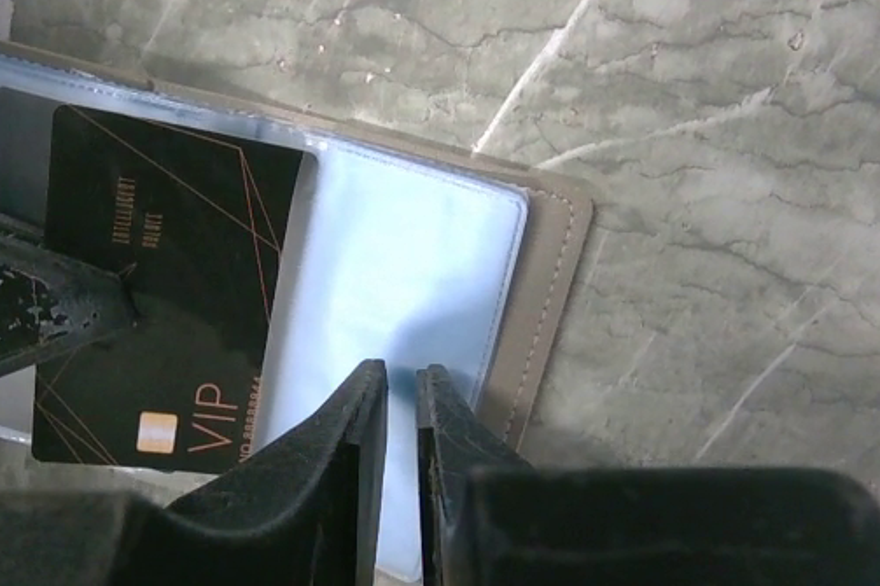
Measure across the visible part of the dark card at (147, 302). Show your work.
Real size: about 8.1 cm
Opposite edges: (118, 464), (179, 128)
Size in the image = sqrt((179 - 118)^2 + (464 - 128)^2) = 341 px
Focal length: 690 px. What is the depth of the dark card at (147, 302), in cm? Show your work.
Depth = focal length * real size / size in the image = 690 * 8.1 / 341 = 16.4 cm
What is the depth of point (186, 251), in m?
0.154
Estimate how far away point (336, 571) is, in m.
0.078
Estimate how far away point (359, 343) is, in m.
0.157
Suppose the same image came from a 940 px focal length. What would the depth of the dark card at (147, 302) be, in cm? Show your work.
Depth = focal length * real size / size in the image = 940 * 8.1 / 341 = 22.3 cm
